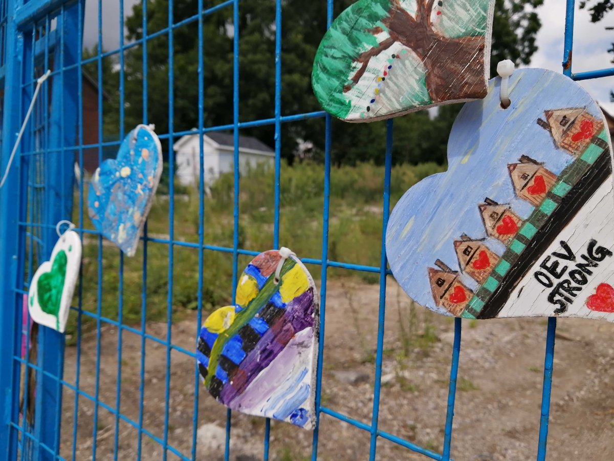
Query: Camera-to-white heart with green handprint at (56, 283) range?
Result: 1060 mm
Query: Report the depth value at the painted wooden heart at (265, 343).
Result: 744 mm
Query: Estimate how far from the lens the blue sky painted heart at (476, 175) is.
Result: 606 mm
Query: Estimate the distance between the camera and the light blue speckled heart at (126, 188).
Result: 933 mm
